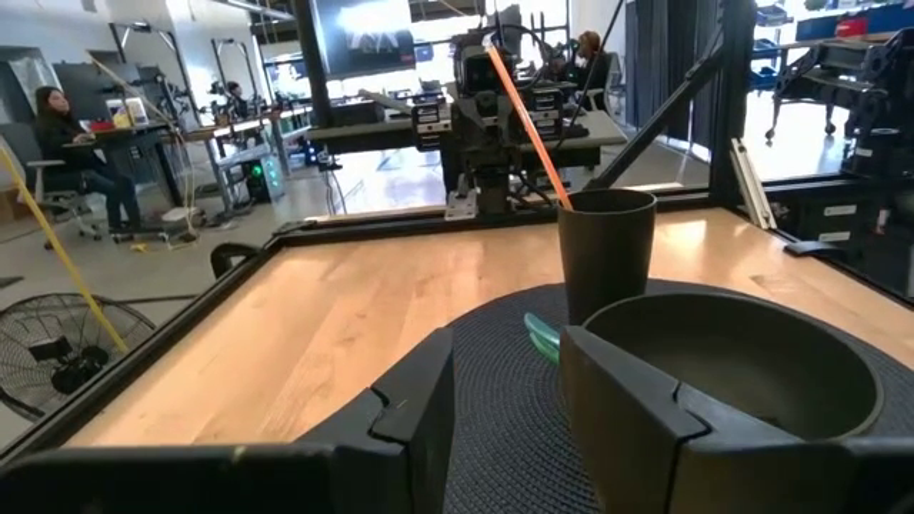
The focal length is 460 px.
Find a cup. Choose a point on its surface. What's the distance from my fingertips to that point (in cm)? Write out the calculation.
Where the fingertips would meet: pixel (503, 342), depth ≈ 11.0 cm
Cup: pixel (607, 227), depth ≈ 33.9 cm
Ahead = object depth − fingertip depth = 33.9 − 11.0 = 22.9 cm
Right of the fingertips ≈ 9.8 cm
Down from the fingertips ≈ -4.4 cm
Total distance = √(ahead² + right² + down²) = √(22.9² + 9.8² + (-4.4)²) = 25.3 cm
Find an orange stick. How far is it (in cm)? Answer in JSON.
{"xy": [493, 52], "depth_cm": 52.7}
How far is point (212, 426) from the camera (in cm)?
37.1
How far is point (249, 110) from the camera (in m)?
4.873
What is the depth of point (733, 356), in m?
0.312
